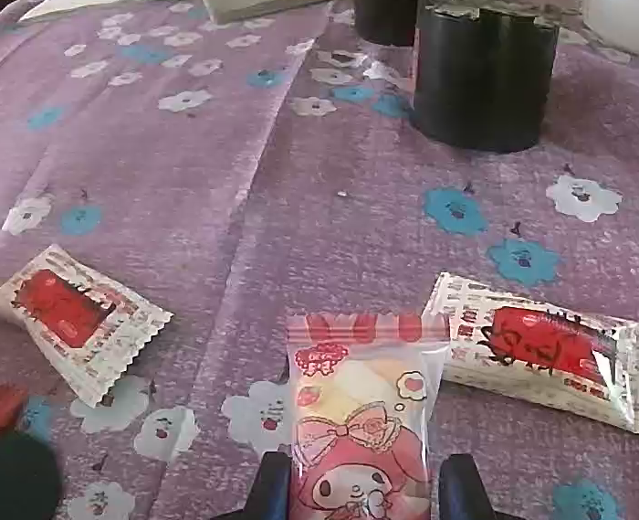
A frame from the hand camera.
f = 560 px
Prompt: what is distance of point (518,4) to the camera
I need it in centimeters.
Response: 19.3 cm

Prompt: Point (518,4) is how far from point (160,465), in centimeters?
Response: 20.2 cm

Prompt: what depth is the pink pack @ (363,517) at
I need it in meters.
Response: 0.097 m

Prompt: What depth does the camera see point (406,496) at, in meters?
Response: 0.101 m

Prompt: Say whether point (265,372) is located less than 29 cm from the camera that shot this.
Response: Yep

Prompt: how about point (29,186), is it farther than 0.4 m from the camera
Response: Nope

